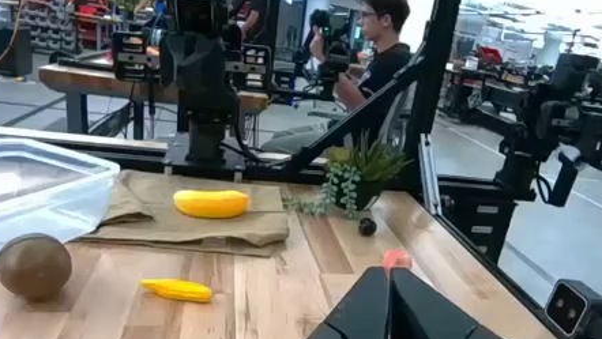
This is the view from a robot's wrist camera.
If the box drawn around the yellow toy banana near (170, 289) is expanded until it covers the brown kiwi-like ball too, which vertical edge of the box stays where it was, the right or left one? right
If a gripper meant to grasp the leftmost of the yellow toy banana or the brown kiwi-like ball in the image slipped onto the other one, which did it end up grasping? the yellow toy banana
